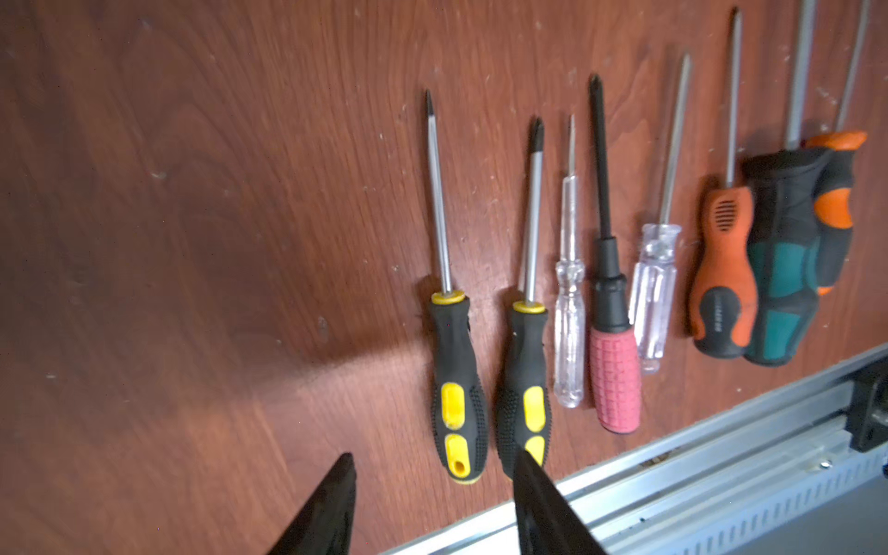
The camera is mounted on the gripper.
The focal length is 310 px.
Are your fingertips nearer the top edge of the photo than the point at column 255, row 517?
yes

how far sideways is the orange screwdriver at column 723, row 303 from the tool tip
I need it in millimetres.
right 146 mm

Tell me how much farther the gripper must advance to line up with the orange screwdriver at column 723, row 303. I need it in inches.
3.0 in

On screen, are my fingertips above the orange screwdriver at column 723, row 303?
no

